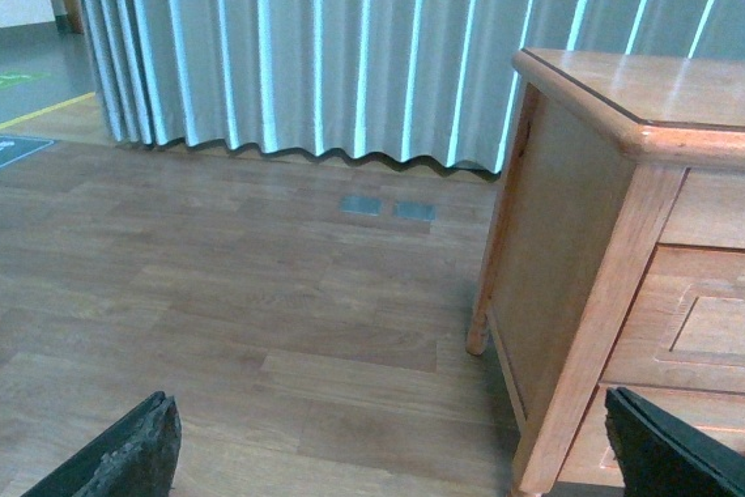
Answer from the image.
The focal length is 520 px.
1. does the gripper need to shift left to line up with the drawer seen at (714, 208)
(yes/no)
No
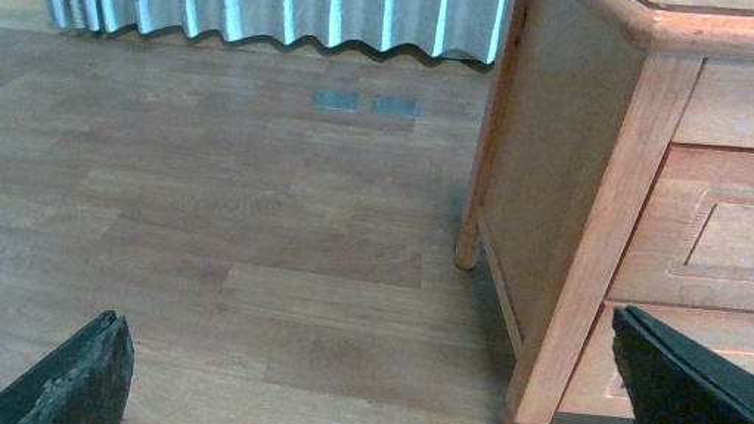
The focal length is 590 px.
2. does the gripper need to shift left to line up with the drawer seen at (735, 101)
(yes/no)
No
